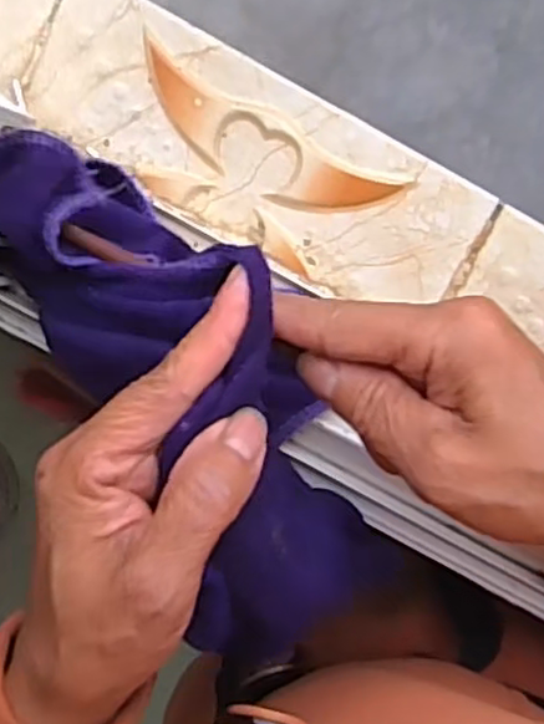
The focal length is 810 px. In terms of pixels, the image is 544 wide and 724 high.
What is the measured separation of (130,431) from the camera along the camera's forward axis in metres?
0.250

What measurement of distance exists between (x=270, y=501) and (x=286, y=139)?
0.526 ft

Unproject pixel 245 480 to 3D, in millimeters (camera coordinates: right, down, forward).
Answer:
(-7, 36, 248)

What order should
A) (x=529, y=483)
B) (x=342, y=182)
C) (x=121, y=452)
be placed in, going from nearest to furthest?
(x=529, y=483), (x=121, y=452), (x=342, y=182)

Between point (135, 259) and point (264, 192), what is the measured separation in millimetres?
79

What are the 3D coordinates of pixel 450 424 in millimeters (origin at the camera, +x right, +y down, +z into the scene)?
(53, 19, 236)

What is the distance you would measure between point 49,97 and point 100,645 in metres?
0.229

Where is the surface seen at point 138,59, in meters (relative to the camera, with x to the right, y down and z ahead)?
(-0.054, -0.125, 0.349)

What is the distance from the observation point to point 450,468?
228 mm

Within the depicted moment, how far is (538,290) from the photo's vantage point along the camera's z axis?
1.122 ft

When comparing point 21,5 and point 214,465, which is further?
point 21,5

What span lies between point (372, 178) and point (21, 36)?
0.517ft

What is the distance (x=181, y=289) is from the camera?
0.276 m

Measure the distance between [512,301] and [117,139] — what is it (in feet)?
0.595

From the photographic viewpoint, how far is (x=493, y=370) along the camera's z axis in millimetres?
229

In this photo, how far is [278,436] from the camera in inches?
12.83

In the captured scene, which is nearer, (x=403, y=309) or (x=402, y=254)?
(x=403, y=309)

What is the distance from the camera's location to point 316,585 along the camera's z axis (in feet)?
0.909

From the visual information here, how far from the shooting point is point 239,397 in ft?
0.842

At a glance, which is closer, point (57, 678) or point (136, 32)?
point (57, 678)

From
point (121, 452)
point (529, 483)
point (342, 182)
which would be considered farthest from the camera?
point (342, 182)

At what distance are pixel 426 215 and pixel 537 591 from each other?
170 mm

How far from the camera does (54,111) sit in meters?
0.355
